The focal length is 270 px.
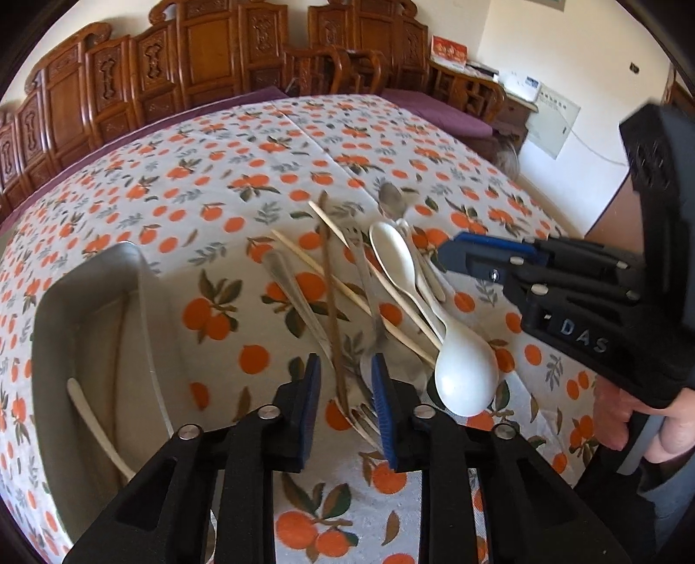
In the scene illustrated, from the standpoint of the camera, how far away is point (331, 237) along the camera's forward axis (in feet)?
0.776

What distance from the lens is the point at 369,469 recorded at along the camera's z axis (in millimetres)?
136

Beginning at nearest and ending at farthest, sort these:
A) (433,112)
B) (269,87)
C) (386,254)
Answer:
(386,254) → (433,112) → (269,87)

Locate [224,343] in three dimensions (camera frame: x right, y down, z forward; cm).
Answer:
(-8.5, 3.4, 17.0)

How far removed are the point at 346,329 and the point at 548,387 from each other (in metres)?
0.185

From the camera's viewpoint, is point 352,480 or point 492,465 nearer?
point 492,465

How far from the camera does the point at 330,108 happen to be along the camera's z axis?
1.508ft

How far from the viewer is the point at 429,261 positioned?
234 millimetres

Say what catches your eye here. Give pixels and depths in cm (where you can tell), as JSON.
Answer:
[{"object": "white spoon", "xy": [95, 425]}, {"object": "metal tray", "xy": [86, 304]}, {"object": "metal spoon", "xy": [391, 200], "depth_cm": 25.8}, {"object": "fork", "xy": [365, 417], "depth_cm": 15.4}, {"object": "brown chopstick", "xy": [329, 304], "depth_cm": 19.7}]

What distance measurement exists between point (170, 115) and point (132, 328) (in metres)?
1.134

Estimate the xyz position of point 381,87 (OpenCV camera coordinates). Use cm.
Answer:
(10.3, -63.1, 62.7)

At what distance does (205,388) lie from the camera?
150 millimetres

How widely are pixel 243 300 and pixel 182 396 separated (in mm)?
88

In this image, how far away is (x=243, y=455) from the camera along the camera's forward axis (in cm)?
6.0

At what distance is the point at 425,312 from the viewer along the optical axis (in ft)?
0.645

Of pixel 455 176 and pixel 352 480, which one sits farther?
pixel 455 176

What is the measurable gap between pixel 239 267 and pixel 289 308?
0.059 m

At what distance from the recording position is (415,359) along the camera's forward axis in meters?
0.180
